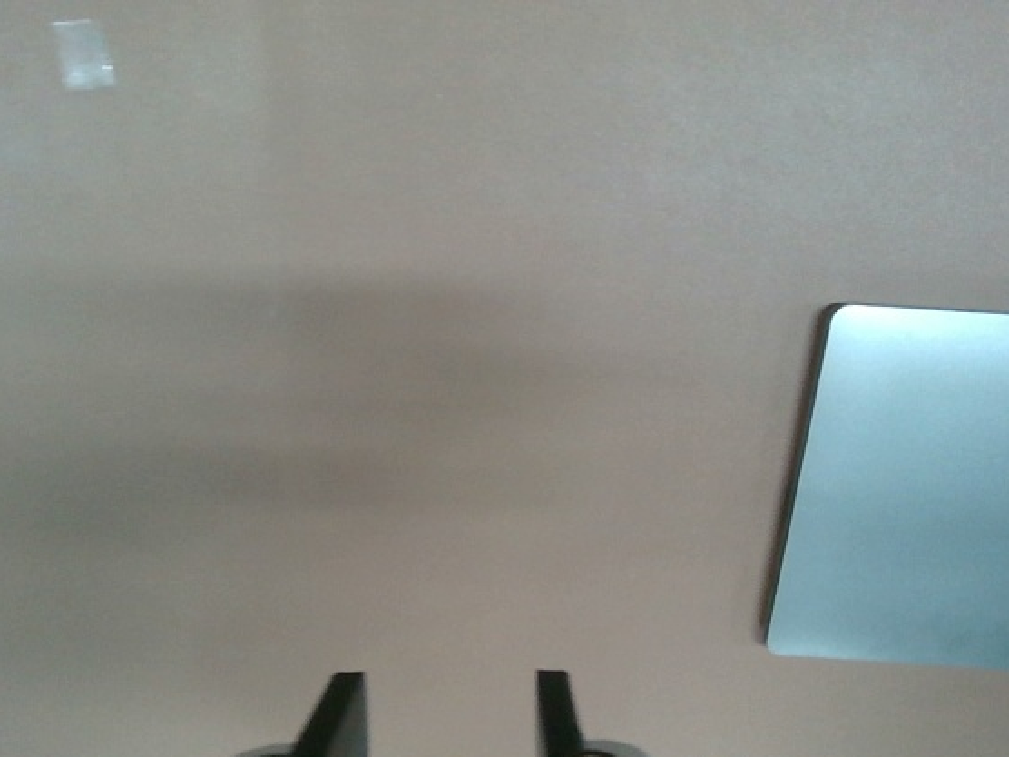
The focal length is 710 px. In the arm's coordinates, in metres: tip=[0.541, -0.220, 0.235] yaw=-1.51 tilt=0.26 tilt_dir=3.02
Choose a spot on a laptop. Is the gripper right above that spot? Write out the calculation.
Laptop: at (922, 552)
Spot straight below the gripper: (495, 410)
Error right in the image ≈ 0.245 m
Error up in the image ≈ -0.085 m
Image right, in the arm's axes = (cos(yaw), sin(yaw)) = (cos(-1.51), sin(-1.51)) = (0.061, -0.998)
Image up, in the arm's axes = (-sin(yaw), cos(yaw)) = (0.998, 0.061)
Move = error right * image right + error up * image up = 0.245 * (0.061, -0.998) + (-0.085) * (0.998, 0.061) = (-0.070, -0.250) m
Target = tip + move = (0.541, -0.220) + (-0.070, -0.250) = (0.471, -0.470) m
Length of the move = sqrt((-0.070)^2 + (-0.250)^2) = 0.260 m
Lined up (within 0.02 m)? 0.260 >= 0.02, so no
